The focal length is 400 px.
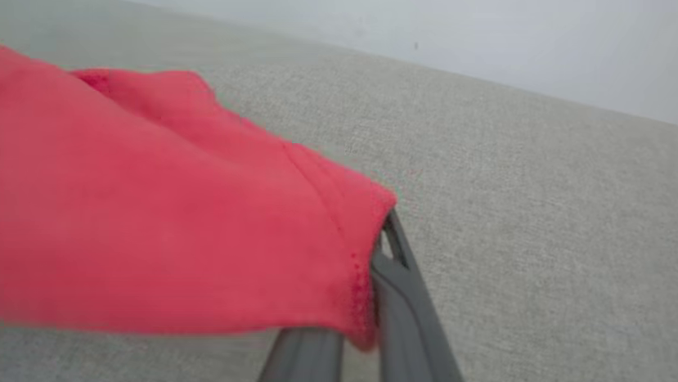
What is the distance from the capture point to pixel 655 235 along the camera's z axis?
8.21 inches

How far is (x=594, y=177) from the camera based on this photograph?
238 millimetres

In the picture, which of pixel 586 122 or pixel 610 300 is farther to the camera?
pixel 586 122

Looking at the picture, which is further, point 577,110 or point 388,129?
point 577,110

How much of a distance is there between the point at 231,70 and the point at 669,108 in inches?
23.12

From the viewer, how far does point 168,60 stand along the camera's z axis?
280mm

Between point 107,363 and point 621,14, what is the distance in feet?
1.95

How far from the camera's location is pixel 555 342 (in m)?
0.16

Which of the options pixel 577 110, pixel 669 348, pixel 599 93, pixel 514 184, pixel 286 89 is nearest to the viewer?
pixel 669 348

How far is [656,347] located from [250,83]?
26.1 centimetres

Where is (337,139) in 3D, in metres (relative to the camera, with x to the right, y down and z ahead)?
(-0.001, -0.030, 0.235)

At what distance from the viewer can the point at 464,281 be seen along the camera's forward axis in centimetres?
17.8

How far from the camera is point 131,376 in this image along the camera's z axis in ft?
0.48

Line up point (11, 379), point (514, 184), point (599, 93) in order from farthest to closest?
point (599, 93), point (514, 184), point (11, 379)

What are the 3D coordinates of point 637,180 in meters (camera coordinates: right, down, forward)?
(0.189, -0.006, 0.242)

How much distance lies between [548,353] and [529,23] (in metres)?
0.47

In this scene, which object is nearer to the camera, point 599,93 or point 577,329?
point 577,329

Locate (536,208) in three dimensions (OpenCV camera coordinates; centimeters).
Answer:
(10.6, 1.0, 21.3)

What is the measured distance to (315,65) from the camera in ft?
1.00

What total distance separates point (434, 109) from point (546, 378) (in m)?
0.18

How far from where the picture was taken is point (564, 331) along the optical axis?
167 mm

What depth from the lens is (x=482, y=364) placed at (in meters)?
0.16

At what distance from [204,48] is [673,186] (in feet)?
1.12
